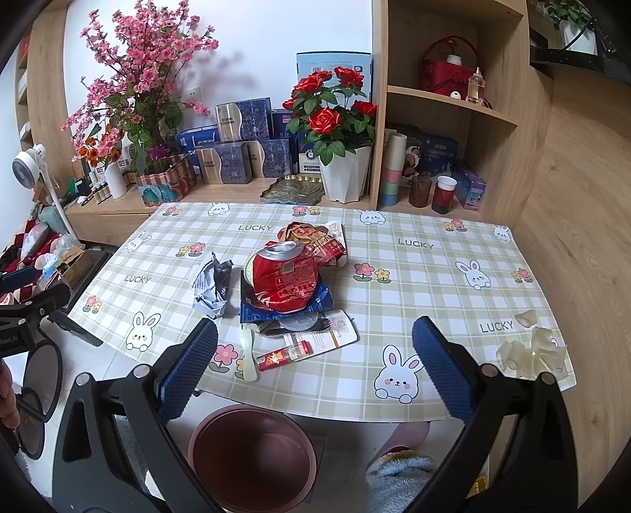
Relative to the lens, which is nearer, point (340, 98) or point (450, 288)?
point (450, 288)

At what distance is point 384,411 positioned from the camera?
28.3 cm

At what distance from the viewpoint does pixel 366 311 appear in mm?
423

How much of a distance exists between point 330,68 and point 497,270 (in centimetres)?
83.8

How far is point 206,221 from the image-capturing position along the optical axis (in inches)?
26.02

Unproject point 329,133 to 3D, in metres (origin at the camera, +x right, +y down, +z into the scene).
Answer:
(0.037, -0.314, 0.588)

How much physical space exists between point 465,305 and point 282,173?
791mm

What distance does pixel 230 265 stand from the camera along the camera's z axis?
47.8cm

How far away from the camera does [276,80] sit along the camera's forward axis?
0.804m

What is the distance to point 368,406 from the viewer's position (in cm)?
29.2

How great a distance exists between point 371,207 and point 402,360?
0.488 m

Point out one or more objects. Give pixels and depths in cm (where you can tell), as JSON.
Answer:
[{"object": "round brown plastic bin", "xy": [252, 458]}, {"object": "dented red drink can", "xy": [284, 278], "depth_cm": 35.0}]

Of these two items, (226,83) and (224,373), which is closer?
(224,373)

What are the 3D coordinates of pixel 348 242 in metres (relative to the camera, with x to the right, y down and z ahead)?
(0.076, -0.025, 0.575)

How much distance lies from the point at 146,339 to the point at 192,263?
21.7 cm

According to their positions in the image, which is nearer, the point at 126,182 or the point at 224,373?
the point at 224,373

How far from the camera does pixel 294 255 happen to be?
0.331m

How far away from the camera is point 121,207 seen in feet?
2.937
